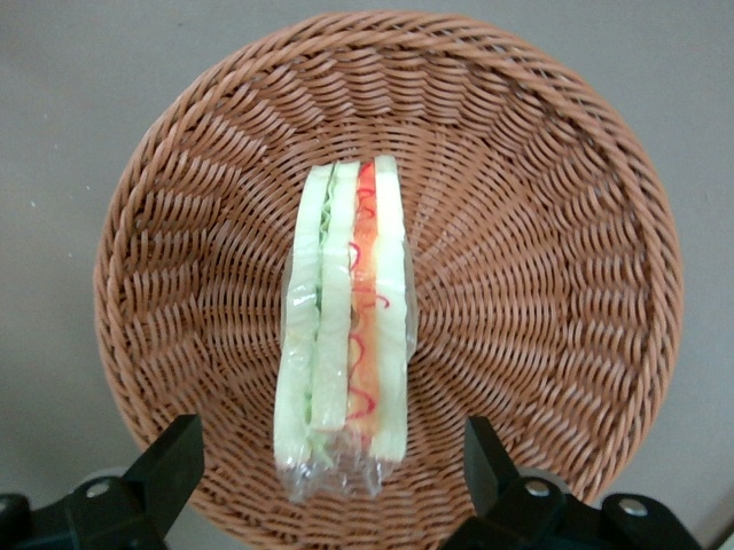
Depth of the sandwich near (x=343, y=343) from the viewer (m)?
It's 0.165 m away.
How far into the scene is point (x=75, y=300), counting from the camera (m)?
0.278 m or so.
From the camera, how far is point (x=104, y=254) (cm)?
21.9 cm from the camera.
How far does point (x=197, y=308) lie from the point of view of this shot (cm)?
Depth: 26.4 cm.
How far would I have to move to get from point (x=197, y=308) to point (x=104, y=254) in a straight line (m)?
Roughly 0.061 m in a straight line.
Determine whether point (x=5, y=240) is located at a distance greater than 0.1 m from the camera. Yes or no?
Yes
